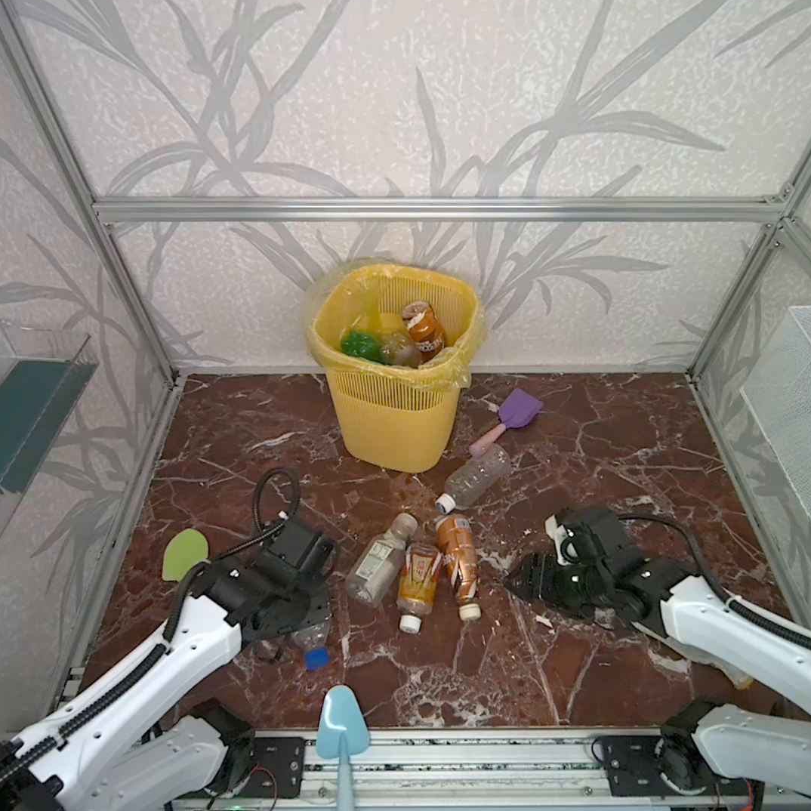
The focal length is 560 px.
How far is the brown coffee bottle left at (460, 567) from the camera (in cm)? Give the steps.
Physical size ≈ 16.9 cm
Edge pixels: (452, 513), (468, 621)
Size in the image = √((468 − 452)² + (621 − 513)²) = 109 px
Distance = focal length × physical size ÷ size in the image = 560 × 16.9 ÷ 109 = 86.8 cm
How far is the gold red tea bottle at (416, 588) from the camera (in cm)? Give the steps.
Physical size ≈ 14.5 cm
Edge pixels: (409, 636), (424, 541)
Size in the image = √((424 − 409)² + (636 − 541)²) = 96 px
Distance = focal length × physical size ÷ size in the image = 560 × 14.5 ÷ 96 = 84.6 cm
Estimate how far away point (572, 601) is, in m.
0.743
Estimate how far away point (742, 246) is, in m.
1.054
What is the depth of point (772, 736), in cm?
55.2
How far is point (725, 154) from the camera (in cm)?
92.4
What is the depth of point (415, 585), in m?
0.865
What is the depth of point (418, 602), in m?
0.856
